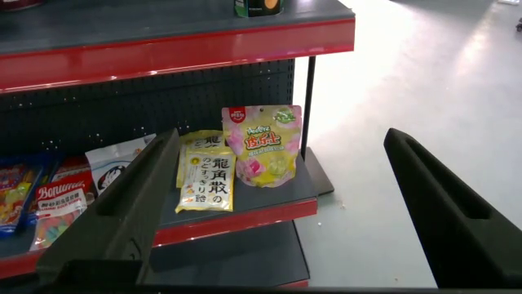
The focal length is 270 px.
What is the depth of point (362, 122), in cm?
156.9
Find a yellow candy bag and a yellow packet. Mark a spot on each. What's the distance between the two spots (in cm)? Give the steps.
Yellow candy bag: at (262, 127), depth ≈ 58.3 cm
Yellow packet: at (207, 189), depth ≈ 63.9 cm
Gap across the image ≈ 19.3 cm
Depth gap = 63.9 - 58.3 = 5.6 cm
Total distance = sqrt(gap across the image^2 + depth gap^2) = sqrt(19.3^2 + 5.6^2) = 20.1 cm
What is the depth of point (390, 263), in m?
1.016
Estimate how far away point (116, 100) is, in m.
0.681
